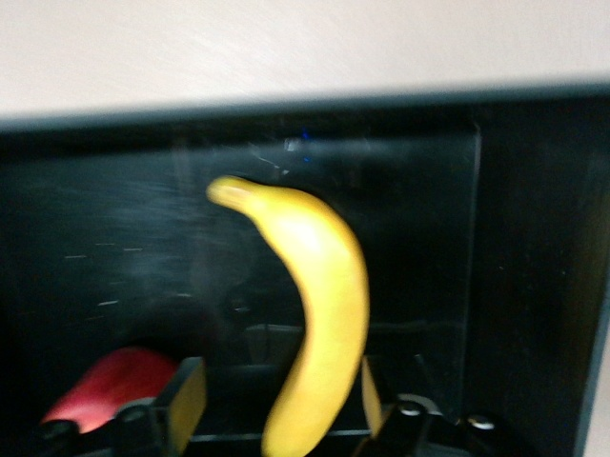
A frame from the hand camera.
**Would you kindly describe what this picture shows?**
A yellow banana and a partly hidden, rounded red object lie in a black container, with the two jaws of a gripper visible at the bottom edge.

**Between the spot at (265, 377) and the spot at (431, 153), which is nearer the lens?**
the spot at (431, 153)

**What's the camera's distance to the red fruit near (110, 382)? Write numbers in words.**
twenty-one centimetres

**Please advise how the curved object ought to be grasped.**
Gently, around its middle.

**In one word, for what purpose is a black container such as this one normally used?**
Storage

